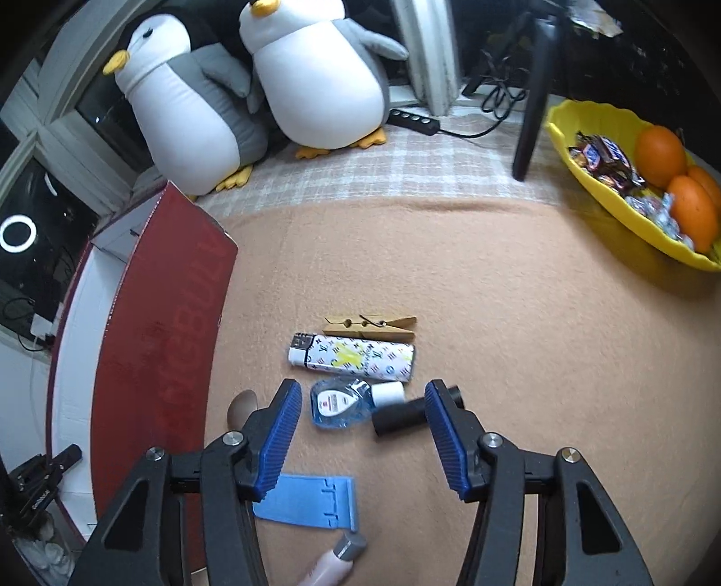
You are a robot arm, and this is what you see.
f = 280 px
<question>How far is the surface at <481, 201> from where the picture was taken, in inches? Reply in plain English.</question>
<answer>From the lens, the surface at <481, 201> is about 7.9in away.</answer>
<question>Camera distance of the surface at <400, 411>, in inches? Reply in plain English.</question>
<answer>The surface at <400, 411> is at a depth of 5.8in.</answer>
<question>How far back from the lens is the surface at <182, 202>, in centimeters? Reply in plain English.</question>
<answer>The surface at <182, 202> has a depth from the camera of 17.4cm.</answer>
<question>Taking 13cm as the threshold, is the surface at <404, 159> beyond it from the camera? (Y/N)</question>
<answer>Y.</answer>
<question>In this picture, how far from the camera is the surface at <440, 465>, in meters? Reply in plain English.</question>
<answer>The surface at <440, 465> appears at a camera distance of 0.142m.</answer>
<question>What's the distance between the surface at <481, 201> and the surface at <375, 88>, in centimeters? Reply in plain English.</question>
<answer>The direct distance between the surface at <481, 201> and the surface at <375, 88> works out to 15.3cm.</answer>
